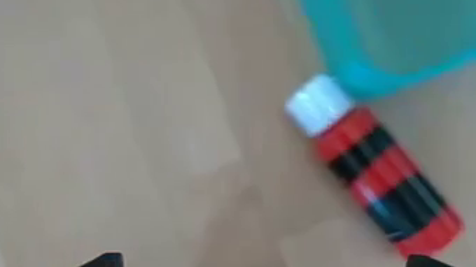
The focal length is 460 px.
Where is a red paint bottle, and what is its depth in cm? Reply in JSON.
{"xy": [360, 151], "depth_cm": 22.3}
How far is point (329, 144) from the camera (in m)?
0.23
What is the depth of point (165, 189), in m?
0.24
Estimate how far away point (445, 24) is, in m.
0.24
